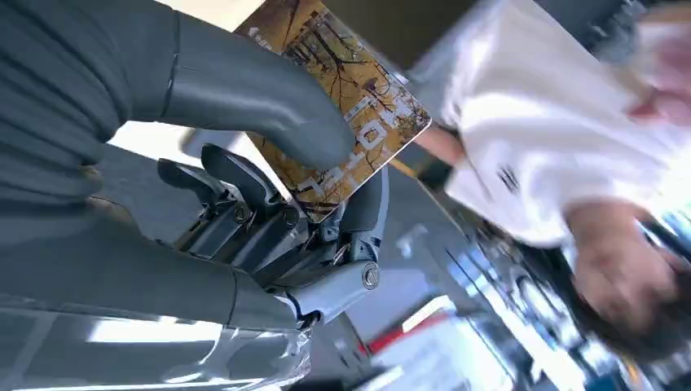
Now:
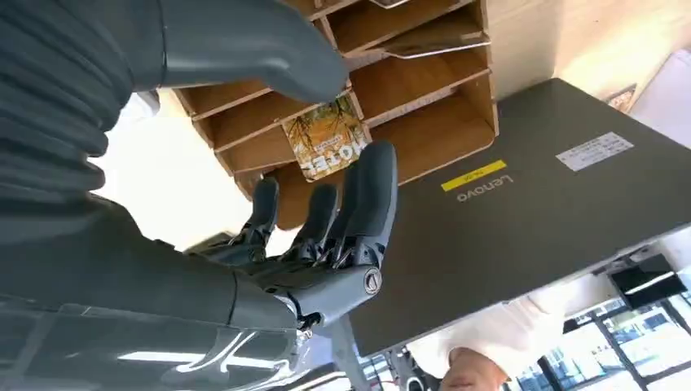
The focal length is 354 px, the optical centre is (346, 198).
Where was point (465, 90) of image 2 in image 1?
out of view
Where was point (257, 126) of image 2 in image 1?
out of view
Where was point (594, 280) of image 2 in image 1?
out of view
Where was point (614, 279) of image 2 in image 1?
out of view
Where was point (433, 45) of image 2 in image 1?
out of view
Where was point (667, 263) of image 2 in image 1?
out of view
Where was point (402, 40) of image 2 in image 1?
out of view
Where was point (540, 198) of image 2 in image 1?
out of view
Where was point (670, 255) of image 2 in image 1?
out of view
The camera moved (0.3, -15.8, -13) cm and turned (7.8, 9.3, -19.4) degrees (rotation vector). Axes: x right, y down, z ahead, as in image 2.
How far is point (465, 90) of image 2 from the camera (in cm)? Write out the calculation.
Same point in image 1: out of view, so can't triangulate
Depth by eye ≈ 30.3 cm
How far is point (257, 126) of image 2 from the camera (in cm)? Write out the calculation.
Same point in image 1: out of view, so can't triangulate
Depth by eye ≈ 24.3 cm
